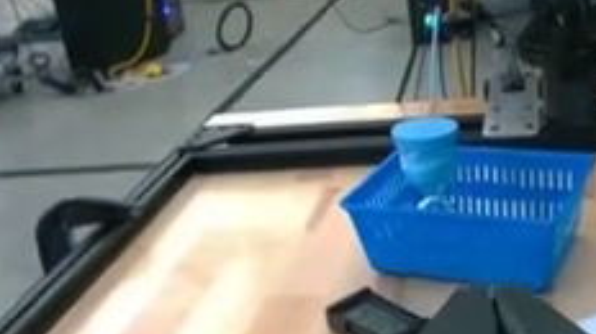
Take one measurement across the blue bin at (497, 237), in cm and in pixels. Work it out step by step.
Actual span ≈ 15.7 cm
Edge pixels: (348, 197), (575, 224)
Span in pixels = √((575 − 348)² + (224 − 197)²) = 229 px
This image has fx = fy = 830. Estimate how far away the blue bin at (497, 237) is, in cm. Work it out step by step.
Distance from the camera = focal length × actual span / span in pixels = 830 × 15.7 / 229 = 56.9 cm
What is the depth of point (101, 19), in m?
4.312
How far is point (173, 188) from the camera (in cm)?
75.4
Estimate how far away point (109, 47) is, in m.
4.359
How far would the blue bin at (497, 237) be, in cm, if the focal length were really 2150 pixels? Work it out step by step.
Distance from the camera = focal length × actual span / span in pixels = 2150 × 15.7 / 229 = 147.4 cm
